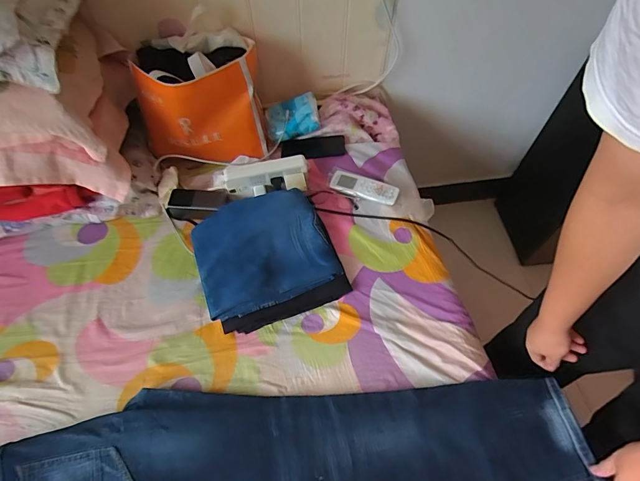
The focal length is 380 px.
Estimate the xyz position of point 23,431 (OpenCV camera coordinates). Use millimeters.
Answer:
(-505, 325, 641)

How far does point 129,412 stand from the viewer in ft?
2.066

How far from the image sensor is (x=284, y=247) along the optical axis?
762mm

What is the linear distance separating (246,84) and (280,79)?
261 millimetres

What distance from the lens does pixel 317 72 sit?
1.049 m

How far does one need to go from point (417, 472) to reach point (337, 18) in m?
1.004

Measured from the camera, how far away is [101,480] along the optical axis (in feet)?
1.931

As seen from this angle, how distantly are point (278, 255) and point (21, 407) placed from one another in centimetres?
52.2

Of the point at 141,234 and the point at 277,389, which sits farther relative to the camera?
the point at 141,234

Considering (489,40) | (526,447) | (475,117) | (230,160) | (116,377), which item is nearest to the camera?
(526,447)

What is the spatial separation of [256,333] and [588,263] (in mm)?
542

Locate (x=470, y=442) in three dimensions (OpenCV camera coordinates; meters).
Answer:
(0.235, 0.315, 0.589)

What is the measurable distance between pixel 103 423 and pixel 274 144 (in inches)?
26.44

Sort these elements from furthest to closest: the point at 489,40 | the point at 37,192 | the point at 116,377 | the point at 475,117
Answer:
1. the point at 475,117
2. the point at 489,40
3. the point at 37,192
4. the point at 116,377

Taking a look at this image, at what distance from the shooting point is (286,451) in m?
0.599

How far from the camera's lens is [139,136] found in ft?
2.991

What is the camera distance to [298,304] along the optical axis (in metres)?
0.736

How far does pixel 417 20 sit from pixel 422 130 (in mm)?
419

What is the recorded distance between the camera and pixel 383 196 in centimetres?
83.9

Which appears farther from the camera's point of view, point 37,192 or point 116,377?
point 37,192

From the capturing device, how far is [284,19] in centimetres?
87.6

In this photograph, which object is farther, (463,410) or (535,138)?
(535,138)

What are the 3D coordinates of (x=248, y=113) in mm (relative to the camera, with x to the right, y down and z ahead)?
(-160, -282, 839)
